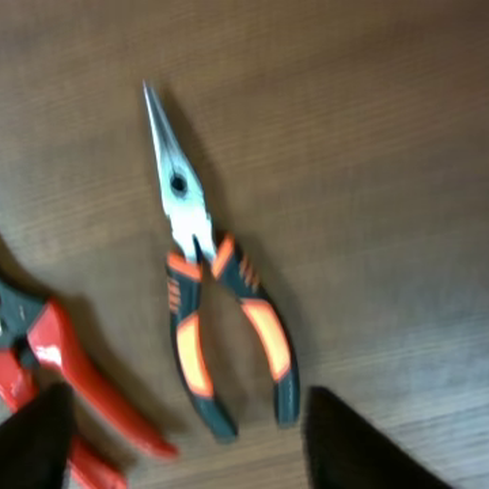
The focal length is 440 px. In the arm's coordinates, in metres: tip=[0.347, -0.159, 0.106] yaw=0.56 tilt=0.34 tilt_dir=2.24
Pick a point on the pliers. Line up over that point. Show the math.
Pliers: at (189, 355)
Going straight down, the gripper lands at: (197, 300)
Offset right in the picture ~ -0.004 m
Offset up in the picture ~ -0.026 m
Picture right, in the arm's axes = (cos(yaw), sin(yaw)) = (cos(0.56), sin(0.56)) = (0.847, 0.531)
Picture up, in the arm's axes = (-sin(yaw), cos(yaw)) = (-0.531, 0.847)
Move = offset right * picture right + offset up * picture up = -0.004 * (0.847, 0.531) + (-0.026) * (-0.531, 0.847) = (0.010, -0.024) m
Goal = tip + move = (0.347, -0.159) + (0.010, -0.024) = (0.357, -0.183) m
Length of the move = sqrt(0.010**2 + (-0.024)**2) = 0.026 m
Lined up before moving (within 0.02 m)? 0.026 >= 0.02, so no
